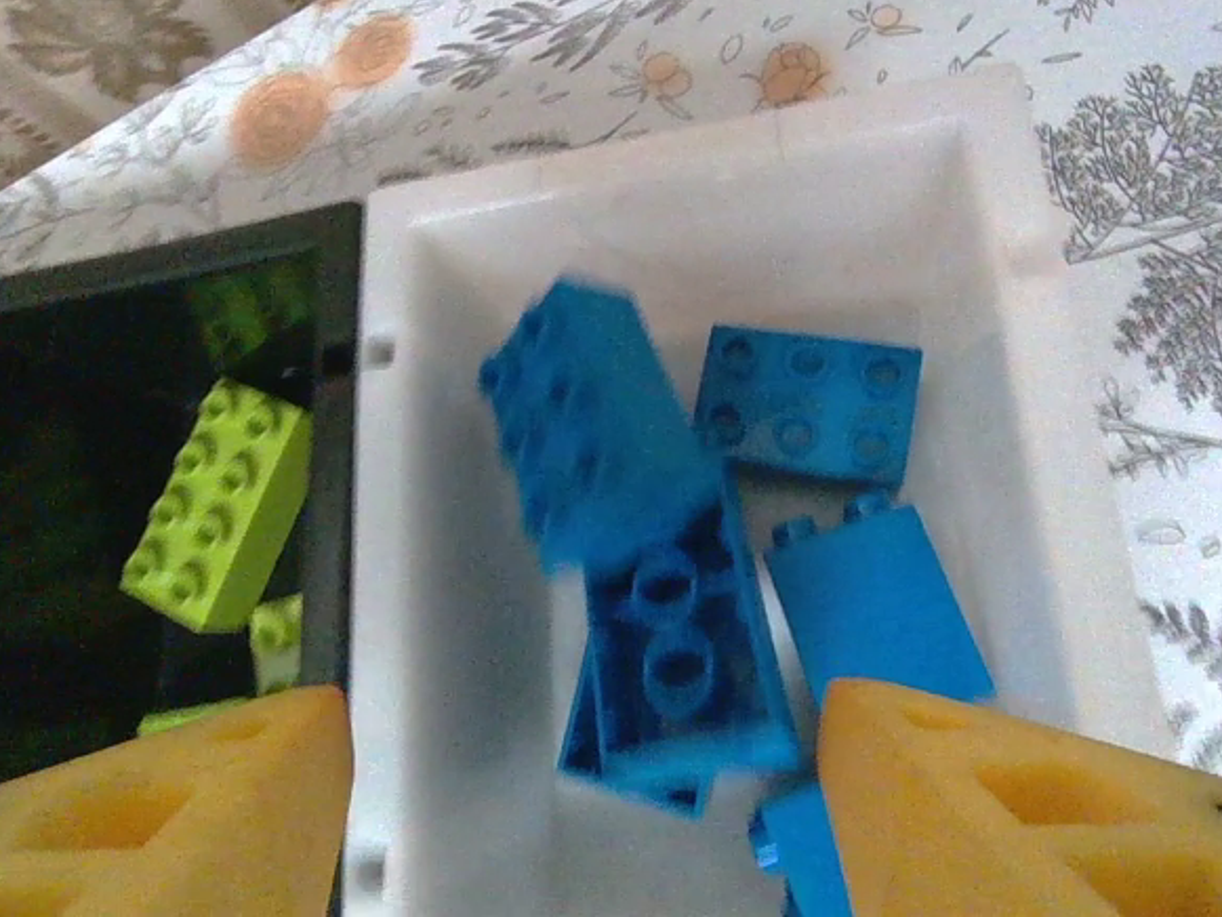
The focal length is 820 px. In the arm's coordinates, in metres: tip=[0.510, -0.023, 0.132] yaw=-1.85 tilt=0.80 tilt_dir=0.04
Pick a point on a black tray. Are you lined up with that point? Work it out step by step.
Black tray: pixel (24, 541)
Spot straight below the gripper: (729, 697)
Gap right in the picture ~ -0.163 m
Gap up in the picture ~ 0.041 m
Picture right, in the arm's axes = (cos(yaw), sin(yaw)) = (cos(-1.85), sin(-1.85)) = (-0.276, -0.961)
Picture up, in the arm's axes = (-sin(yaw), cos(yaw)) = (0.961, -0.276)
Move = gap right * picture right + gap up * picture up = -0.163 * (-0.276, -0.961) + 0.041 * (0.961, -0.276) = (0.084, 0.145) m
New position = tip + move = (0.510, -0.023) + (0.084, 0.145) = (0.594, 0.122) m
Distance to move = sqrt(0.084**2 + 0.145**2) = 0.168 m
Lined up (within 0.02 m)? 0.168 >= 0.02, so no
